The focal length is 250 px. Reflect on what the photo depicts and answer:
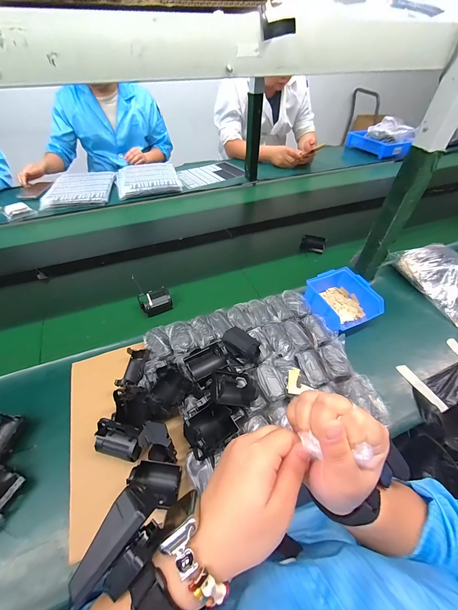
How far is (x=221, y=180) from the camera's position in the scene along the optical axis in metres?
1.159

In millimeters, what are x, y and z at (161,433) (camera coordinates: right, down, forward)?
(-96, 182, 360)

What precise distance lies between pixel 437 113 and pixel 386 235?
22.5 centimetres

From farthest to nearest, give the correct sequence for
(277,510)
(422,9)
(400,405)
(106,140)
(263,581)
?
(106,140) > (422,9) > (400,405) > (263,581) > (277,510)

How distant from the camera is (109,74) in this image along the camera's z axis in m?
0.262

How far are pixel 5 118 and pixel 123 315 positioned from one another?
5.105 feet

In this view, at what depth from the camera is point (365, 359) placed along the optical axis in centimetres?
55.9

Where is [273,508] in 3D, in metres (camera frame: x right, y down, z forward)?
(0.033, 0.150, 0.188)

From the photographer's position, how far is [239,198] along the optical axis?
1.169 meters

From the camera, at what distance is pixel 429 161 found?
1.518 feet

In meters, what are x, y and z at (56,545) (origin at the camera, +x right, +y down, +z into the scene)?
(-0.229, 0.319, 0.338)

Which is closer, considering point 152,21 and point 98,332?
point 152,21

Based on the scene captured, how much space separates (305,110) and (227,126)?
0.485 m

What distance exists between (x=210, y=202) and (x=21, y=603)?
1232 millimetres

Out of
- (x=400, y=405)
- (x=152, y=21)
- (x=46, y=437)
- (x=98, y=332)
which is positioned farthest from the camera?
(x=98, y=332)

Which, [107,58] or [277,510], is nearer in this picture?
[277,510]

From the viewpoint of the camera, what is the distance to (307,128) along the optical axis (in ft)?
4.846

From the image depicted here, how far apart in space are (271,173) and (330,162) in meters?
0.567

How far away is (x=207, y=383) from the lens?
41.1 cm

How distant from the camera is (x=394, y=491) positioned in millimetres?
260

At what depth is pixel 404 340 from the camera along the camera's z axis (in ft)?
1.934

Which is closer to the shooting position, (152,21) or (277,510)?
(277,510)

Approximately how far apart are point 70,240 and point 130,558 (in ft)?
4.825
